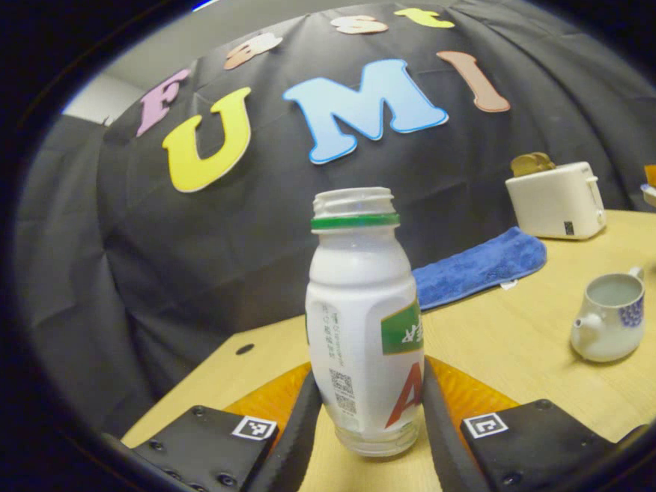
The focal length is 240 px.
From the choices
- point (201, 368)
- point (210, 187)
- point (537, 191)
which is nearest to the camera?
point (537, 191)

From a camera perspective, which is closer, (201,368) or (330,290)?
(330,290)

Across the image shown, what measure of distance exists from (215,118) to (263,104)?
16.6cm

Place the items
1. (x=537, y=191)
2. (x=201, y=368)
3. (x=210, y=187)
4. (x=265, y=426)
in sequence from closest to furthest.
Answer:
1. (x=265, y=426)
2. (x=537, y=191)
3. (x=201, y=368)
4. (x=210, y=187)

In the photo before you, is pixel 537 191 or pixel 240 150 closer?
pixel 537 191

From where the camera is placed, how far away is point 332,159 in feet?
1.783

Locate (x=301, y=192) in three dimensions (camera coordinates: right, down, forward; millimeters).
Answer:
(-67, -146, 567)

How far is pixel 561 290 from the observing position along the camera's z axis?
215 millimetres

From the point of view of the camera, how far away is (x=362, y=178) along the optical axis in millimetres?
540

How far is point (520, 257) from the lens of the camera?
333 mm

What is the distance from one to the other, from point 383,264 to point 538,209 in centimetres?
58.8

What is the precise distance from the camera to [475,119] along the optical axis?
1.536 feet

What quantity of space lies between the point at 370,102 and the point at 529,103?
0.525m

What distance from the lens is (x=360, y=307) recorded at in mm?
89

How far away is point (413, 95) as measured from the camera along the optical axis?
19.15 inches

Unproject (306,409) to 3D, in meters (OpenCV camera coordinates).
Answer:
(-0.014, 0.085, 0.087)

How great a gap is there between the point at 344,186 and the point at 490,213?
37.2 cm

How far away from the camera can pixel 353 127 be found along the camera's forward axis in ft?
1.725

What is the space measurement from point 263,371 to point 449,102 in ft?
2.759

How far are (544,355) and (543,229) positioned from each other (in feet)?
1.487

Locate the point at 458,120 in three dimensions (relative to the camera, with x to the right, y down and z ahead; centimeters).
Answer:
(32.2, -38.4, 47.8)

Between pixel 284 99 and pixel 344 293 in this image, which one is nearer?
pixel 344 293

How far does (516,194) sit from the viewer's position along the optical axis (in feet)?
1.520
